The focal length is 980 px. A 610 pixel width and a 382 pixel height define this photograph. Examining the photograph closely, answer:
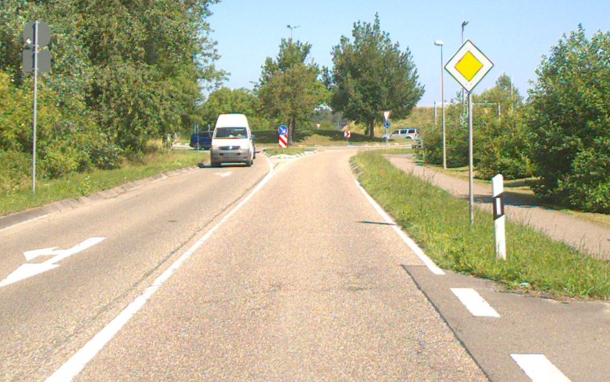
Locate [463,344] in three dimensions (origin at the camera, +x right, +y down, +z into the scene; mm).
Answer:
(1163, 1063, 7186)

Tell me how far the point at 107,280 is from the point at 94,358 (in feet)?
11.6

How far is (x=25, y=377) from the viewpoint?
6283 millimetres

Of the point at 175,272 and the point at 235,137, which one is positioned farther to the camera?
the point at 235,137

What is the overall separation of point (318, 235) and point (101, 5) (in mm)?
25831

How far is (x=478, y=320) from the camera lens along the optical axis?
8.14m

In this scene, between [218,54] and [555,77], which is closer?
[555,77]

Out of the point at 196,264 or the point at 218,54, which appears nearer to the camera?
the point at 196,264

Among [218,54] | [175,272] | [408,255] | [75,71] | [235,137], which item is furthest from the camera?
[218,54]

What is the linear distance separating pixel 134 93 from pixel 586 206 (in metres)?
22.0

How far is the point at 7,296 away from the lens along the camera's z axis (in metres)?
9.16

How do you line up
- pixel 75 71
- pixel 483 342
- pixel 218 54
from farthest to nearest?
pixel 218 54
pixel 75 71
pixel 483 342

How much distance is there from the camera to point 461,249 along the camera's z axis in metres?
11.7

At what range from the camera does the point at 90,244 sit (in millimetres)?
13375

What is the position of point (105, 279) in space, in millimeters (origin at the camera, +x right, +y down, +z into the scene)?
(-2066, 869, 10215)

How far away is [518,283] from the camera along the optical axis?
9891 mm

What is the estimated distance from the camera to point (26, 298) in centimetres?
906

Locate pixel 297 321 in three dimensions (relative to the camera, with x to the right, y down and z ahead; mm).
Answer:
(-64, 1017, 8085)

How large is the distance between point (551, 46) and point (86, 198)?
1126cm

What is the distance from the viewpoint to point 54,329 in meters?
7.71

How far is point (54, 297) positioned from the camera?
9199 millimetres

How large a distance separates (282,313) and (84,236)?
6840 millimetres

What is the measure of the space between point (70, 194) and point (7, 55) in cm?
1198
